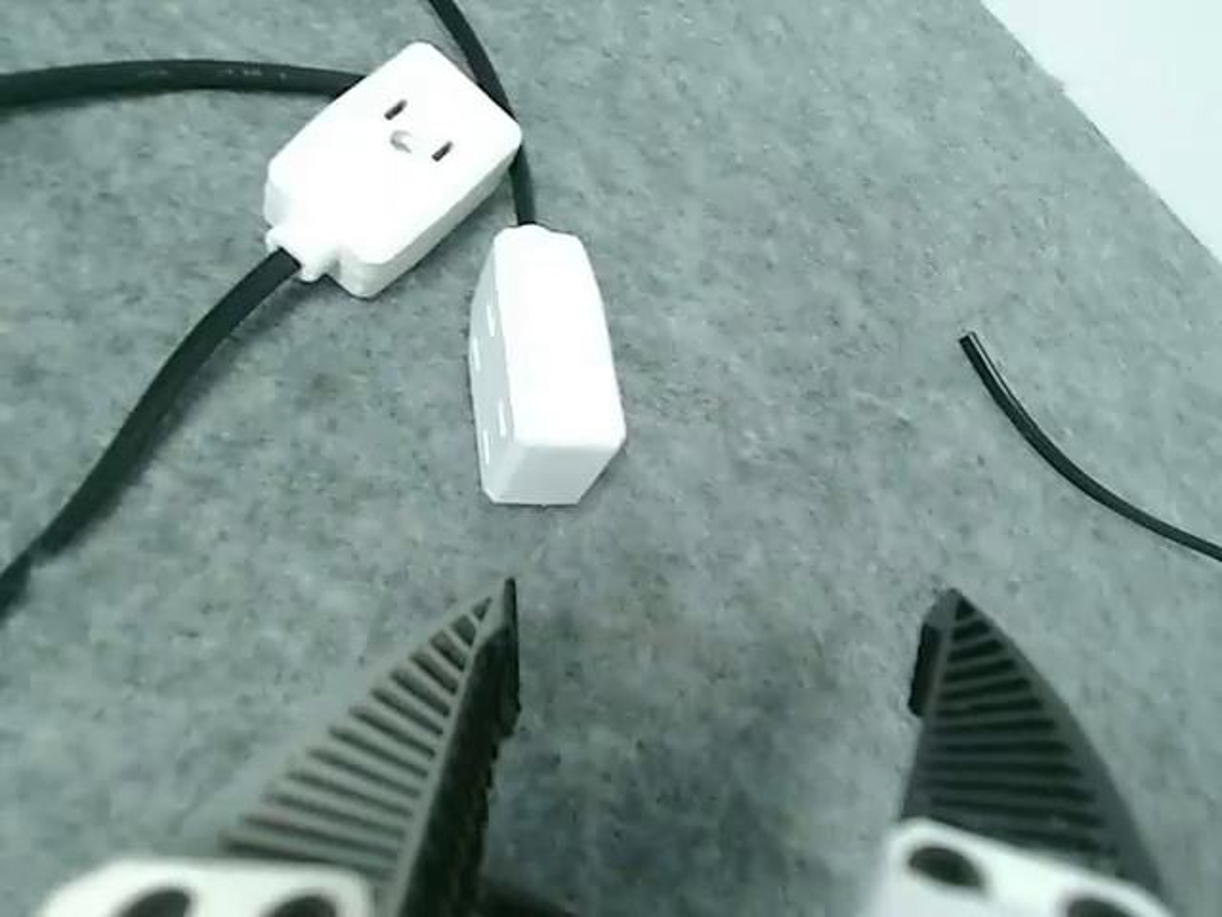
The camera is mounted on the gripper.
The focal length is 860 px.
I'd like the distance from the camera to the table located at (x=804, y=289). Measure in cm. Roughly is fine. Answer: 24 cm
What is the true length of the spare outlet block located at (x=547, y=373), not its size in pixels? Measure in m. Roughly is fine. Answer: 0.06 m
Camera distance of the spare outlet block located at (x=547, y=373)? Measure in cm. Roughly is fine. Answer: 16 cm
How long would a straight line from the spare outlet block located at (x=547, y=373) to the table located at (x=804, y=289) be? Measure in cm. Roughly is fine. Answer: 12 cm
